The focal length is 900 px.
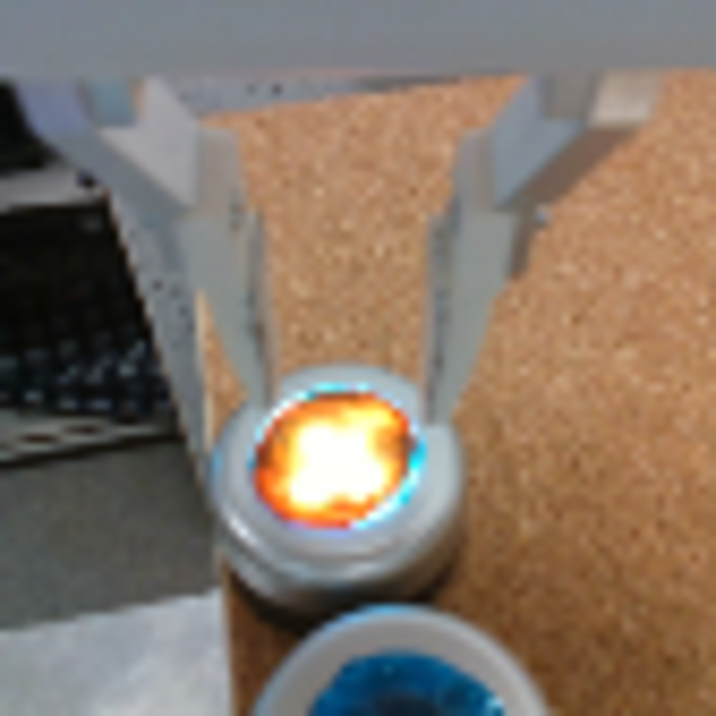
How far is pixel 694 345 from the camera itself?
0.966ft

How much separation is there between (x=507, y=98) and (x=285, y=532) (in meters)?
0.236

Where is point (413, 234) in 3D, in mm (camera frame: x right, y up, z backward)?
(17, 46, -330)

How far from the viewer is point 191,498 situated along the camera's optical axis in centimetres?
166.2

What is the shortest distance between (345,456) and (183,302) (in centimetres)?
89.6

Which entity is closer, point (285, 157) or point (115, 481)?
point (285, 157)

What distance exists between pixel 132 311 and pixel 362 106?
1.506 metres

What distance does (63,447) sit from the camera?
1.716 m

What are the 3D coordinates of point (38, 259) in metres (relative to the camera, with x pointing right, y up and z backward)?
(-0.570, 0.173, -1.570)

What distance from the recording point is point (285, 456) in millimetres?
223

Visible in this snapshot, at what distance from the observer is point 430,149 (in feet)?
1.181

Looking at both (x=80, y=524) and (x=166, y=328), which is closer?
(x=166, y=328)

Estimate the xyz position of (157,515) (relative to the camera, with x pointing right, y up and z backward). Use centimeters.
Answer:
(-38.0, -28.7, -164.1)

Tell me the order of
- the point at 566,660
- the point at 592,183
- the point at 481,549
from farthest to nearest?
the point at 592,183, the point at 481,549, the point at 566,660

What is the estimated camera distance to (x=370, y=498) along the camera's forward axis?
217 mm

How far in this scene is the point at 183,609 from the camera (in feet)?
2.190

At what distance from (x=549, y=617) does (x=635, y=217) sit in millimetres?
162

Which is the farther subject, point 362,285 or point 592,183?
point 592,183

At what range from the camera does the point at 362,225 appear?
1.096ft

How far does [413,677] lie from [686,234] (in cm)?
20.7

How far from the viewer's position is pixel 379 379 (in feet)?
0.797

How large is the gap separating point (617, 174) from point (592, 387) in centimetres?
10.5

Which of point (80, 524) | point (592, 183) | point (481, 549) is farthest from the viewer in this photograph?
point (80, 524)
